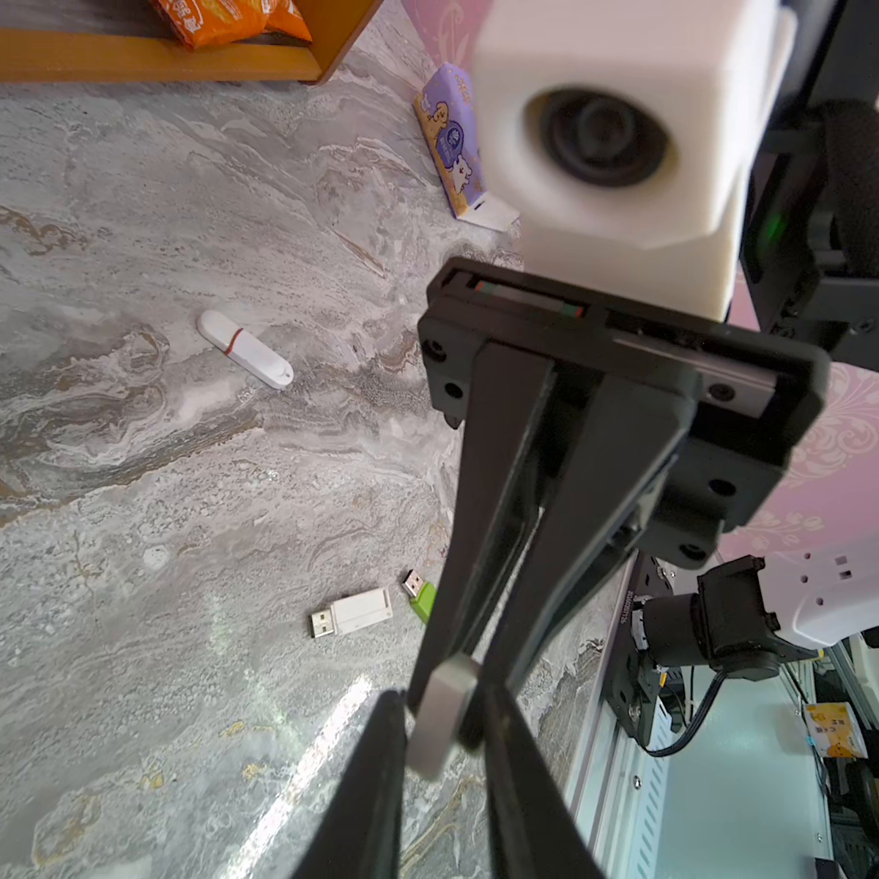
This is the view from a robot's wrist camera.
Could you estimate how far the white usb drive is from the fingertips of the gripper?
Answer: 0.1 inches
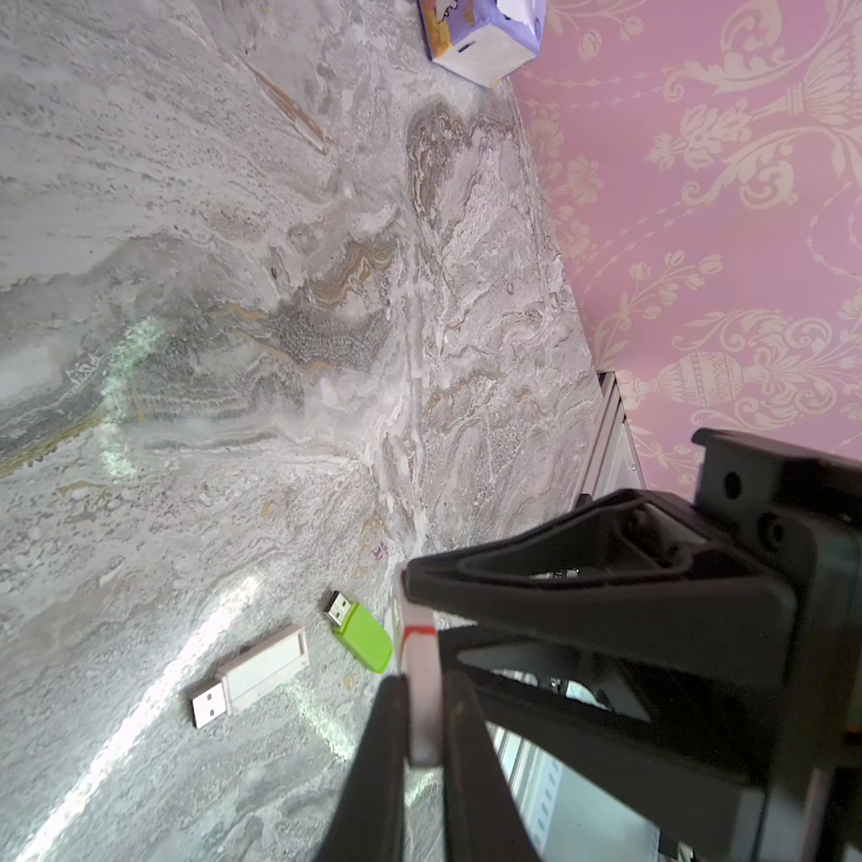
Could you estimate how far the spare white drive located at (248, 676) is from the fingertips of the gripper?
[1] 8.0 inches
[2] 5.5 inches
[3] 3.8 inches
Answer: 2
